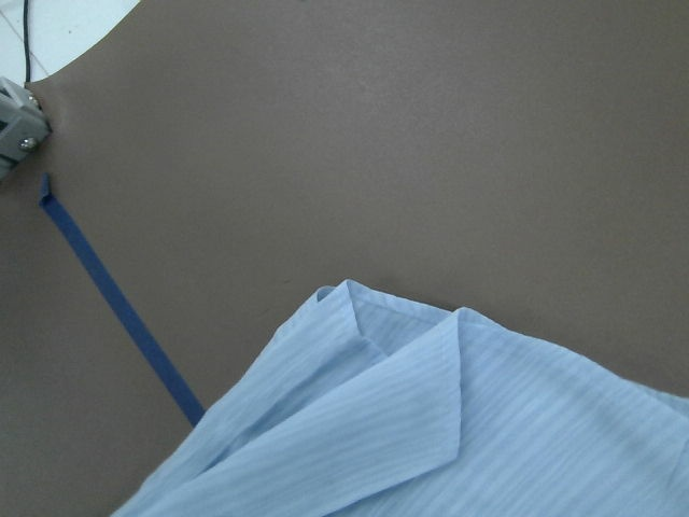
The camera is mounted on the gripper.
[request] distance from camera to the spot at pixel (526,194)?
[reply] Roughly 9.0 inches.
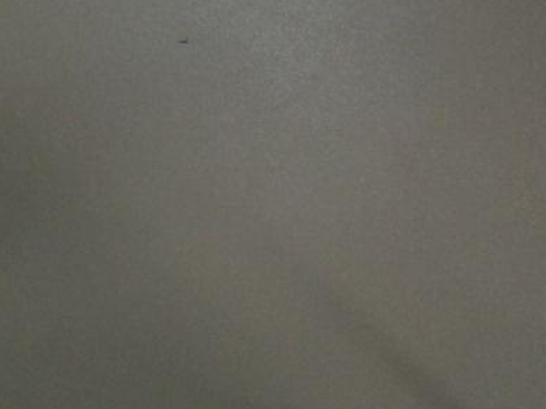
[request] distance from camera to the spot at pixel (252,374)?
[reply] Roughly 9.4 inches.
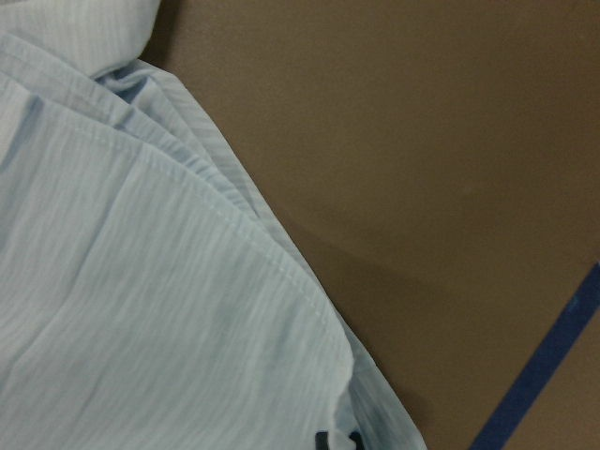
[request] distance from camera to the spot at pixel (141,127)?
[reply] Roughly 7.1 inches.
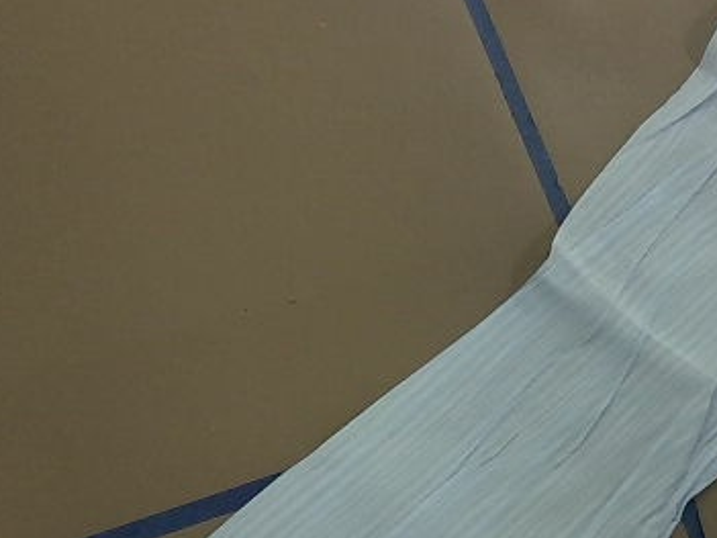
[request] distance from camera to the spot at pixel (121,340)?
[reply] Roughly 17.4 inches.
